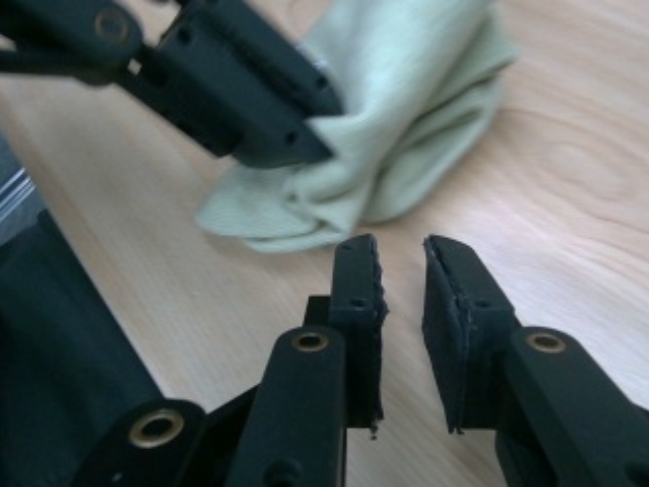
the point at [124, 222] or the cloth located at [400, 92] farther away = the point at [124, 222]
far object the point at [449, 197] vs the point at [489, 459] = the point at [449, 197]
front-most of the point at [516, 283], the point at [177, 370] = the point at [516, 283]
